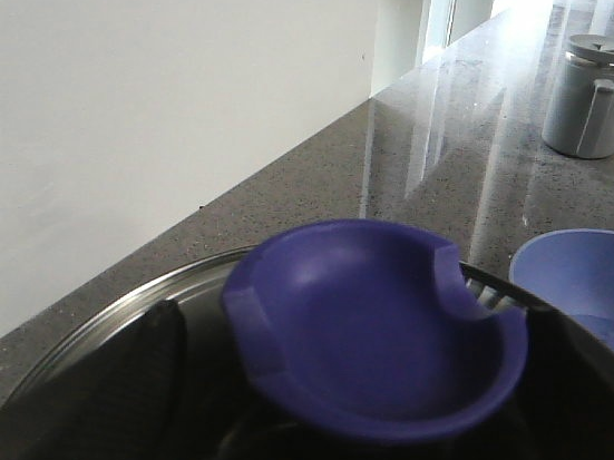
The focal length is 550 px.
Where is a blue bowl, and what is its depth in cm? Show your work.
Position in the image: (362, 333)
Edge pixels: (234, 331), (525, 331)
Size in pixels = 525 - 234 = 291 px
Physical size ~ 5.6 cm
Distance from the camera = focal length * physical size / size in pixels = 550 * 5.6 / 291 = 10.6 cm
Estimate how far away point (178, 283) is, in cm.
19.9
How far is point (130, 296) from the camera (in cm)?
18.9
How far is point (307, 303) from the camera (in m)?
0.120
